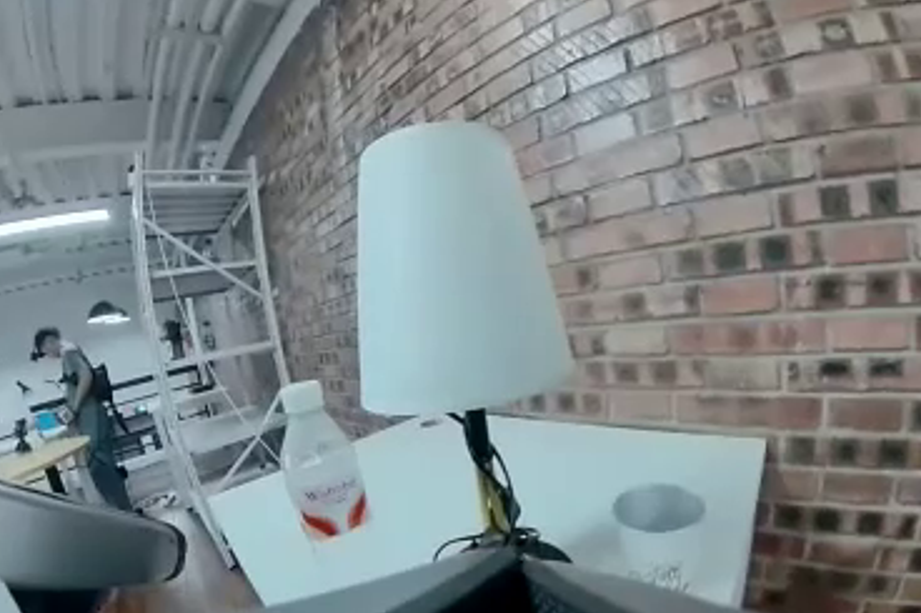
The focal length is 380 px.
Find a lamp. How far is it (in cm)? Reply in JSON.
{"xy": [446, 273], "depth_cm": 20.7}
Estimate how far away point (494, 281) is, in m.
0.212
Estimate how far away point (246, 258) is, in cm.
200.9
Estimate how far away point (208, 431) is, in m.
1.823
